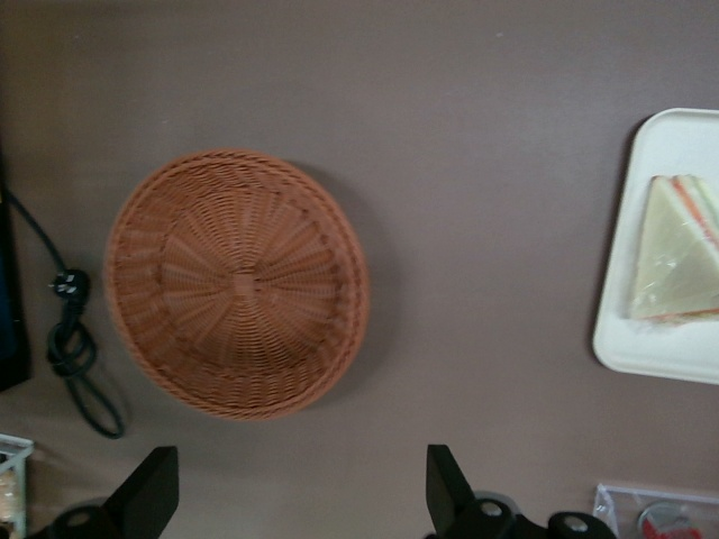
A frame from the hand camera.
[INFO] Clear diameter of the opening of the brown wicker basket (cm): 27
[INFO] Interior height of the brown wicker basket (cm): 4
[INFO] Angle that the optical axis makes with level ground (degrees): 78
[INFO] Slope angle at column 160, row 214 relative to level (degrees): 56
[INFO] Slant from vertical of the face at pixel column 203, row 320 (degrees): 85
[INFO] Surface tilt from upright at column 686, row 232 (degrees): 85
